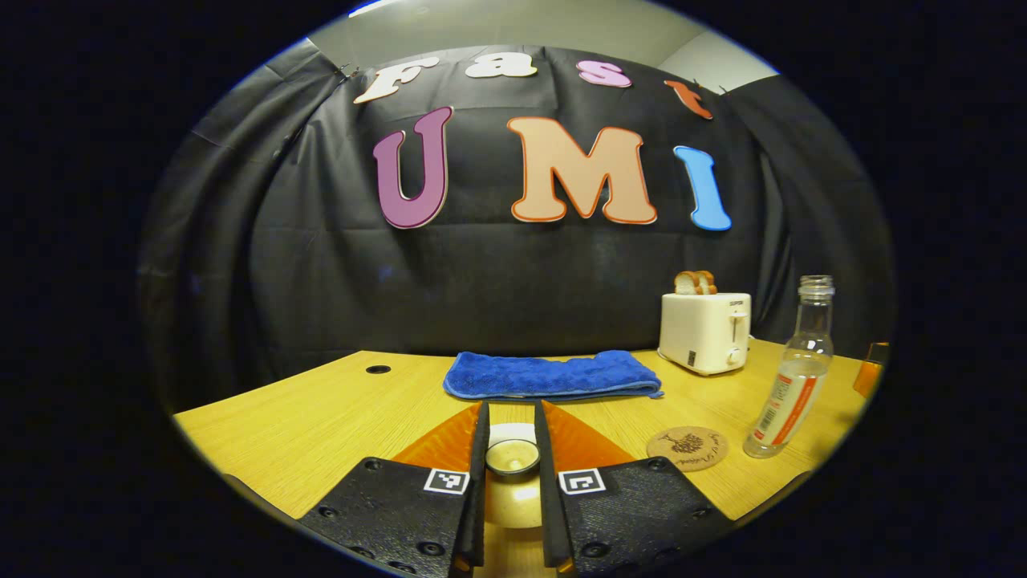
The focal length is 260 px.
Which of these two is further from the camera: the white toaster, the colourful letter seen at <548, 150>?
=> The colourful letter sits farther back.
